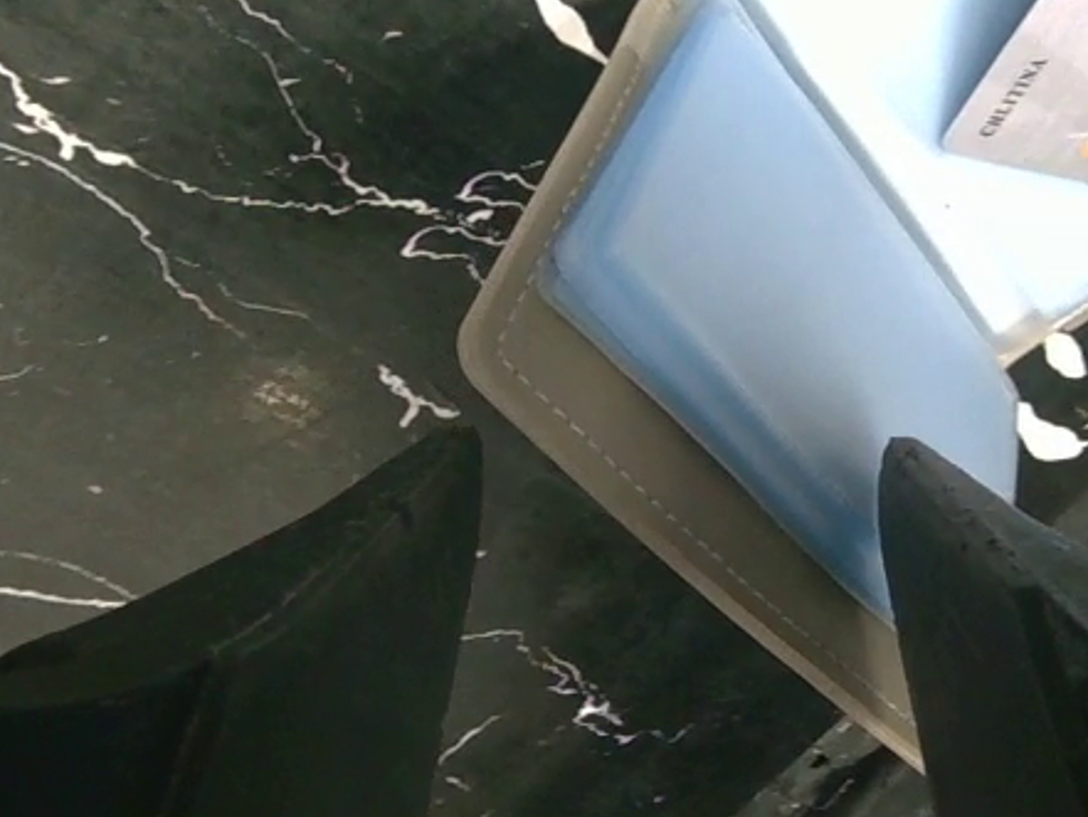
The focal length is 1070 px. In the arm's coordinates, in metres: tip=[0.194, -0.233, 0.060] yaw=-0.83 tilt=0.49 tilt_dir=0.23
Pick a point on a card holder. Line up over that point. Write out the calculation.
Card holder: pixel (775, 280)
Going straight down, the gripper lands at: (671, 452)
Offset right in the picture ≈ 0.014 m
Offset up in the picture ≈ 0.025 m
Picture right, in the arm's axes = (cos(yaw), sin(yaw)) = (cos(-0.83), sin(-0.83)) = (0.675, -0.738)
Picture up, in the arm's axes = (-sin(yaw), cos(yaw)) = (0.738, 0.675)
Move = offset right × picture right + offset up × picture up = 0.014 × (0.675, -0.738) + 0.025 × (0.738, 0.675) = (0.028, 0.007) m
Target = tip + move = (0.194, -0.233) + (0.028, 0.007) = (0.222, -0.226) m
Length of the move = √(0.028² + 0.007²) = 0.029 m
Lined up already (within 0.02 m)? 0.029 ≥ 0.02, so no
